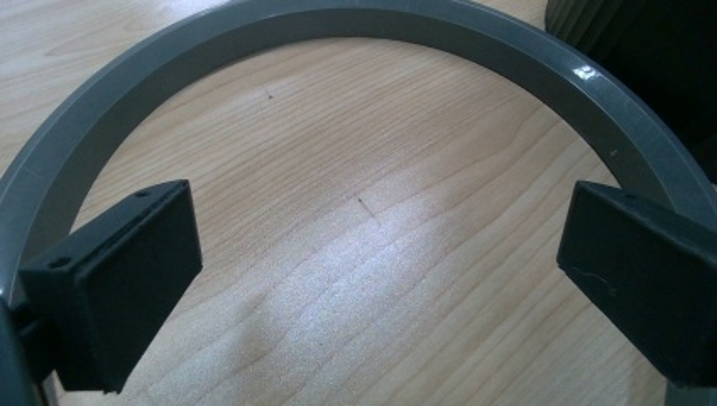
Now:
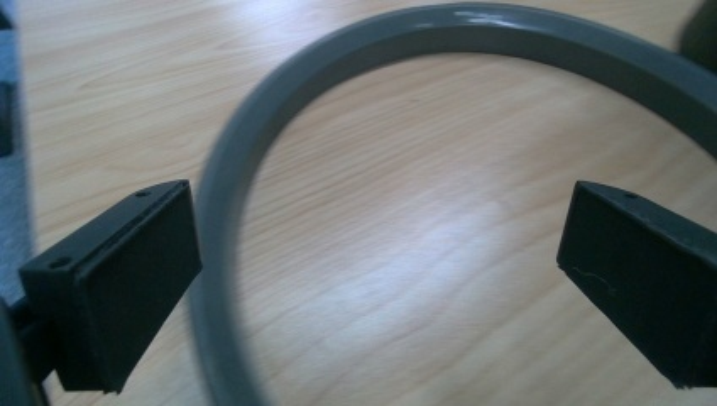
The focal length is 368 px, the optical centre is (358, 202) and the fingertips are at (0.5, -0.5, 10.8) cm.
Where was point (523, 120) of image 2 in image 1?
[387, 107]
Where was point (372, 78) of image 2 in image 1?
[227, 75]
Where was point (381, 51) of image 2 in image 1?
[230, 45]
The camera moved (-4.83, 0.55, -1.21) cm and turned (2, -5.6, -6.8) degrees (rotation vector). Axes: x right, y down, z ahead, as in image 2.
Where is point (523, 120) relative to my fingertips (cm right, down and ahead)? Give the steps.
In image 1: (387, 107)
Lens distortion: small
Corrected for the turn = (387, 107) rotated by (-2, 5.6, 6.8) degrees = (434, 126)
Shift in x = 434 - 523 = -89 px
Pixels from centre = 434 - 358 = 76 px
Depth = (focal length × move right - pixels from centre × move ahead) / shift = (368 × (-4.83) - 76 × (-1.21)) / (-89) = (-1777.44 - (-91.96)) / (-89) = -1685.48 / (-89) = 18.9 cm
Right of the camera = (x - centre x) × depth / focal length = (523 - 358) × 18.9 / 368 = 8.5 cm
Down from the camera = (y - centre y) × depth / focal length = (120 - 202) × 18.9 / 368 = -4.2 cm
From the fingertips = (right, down, depth) - fingertips = (8.5, -4.2, 18.9) - (0.5, -0.5, 10.8) = (8.0, -3.7, 8.1) cm
Is that point where the fingertips would close? no
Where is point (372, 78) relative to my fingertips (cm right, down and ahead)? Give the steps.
In image 1: (227, 75)
Lens distortion: small
Corrected for the turn = (227, 75) rotated by (-2, 5.6, 6.8) degrees = (282, 80)
Shift in x = 282 - 372 = -90 px
Pixels from centre = 282 - 358 = -76 px
Depth = (focal length × move right - pixels from centre × move ahead) / shift = (368 × (-4.83) - (-76) × (-1.21)) / (-90) = (-1777.44 - 91.96) / (-90) = -1869.4 / (-90) = 20.8 cm
Right of the camera = (x - centre x) × depth / focal length = (372 - 358) × 20.8 / 368 = 0.8 cm
Down from the camera = (y - centre y) × depth / focal length = (78 - 202) × 20.8 / 368 = -7.0 cm
From the fingertips = (right, down, depth) - fingertips = (0.8, -7.0, 20.8) - (0.5, -0.5, 10.8) = (0.3, -6.5, 10.0) cm
Is that point where the fingertips would close? no
